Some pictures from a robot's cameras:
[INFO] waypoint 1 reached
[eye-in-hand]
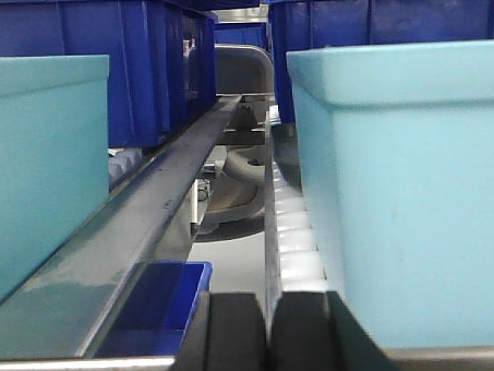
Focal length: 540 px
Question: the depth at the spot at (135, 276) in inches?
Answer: 11.6

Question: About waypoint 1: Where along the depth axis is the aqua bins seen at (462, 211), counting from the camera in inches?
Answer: 8.1

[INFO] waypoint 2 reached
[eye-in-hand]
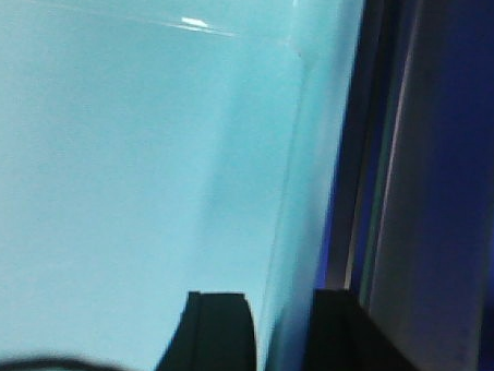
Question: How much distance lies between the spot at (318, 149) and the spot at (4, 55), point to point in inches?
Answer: 4.9

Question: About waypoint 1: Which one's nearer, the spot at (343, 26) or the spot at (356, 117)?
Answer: spot at (356, 117)

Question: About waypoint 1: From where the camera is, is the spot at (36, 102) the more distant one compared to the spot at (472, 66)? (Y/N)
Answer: Y

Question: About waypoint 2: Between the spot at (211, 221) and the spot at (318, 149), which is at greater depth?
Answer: spot at (211, 221)

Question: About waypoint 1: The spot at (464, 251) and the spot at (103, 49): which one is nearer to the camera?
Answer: spot at (464, 251)

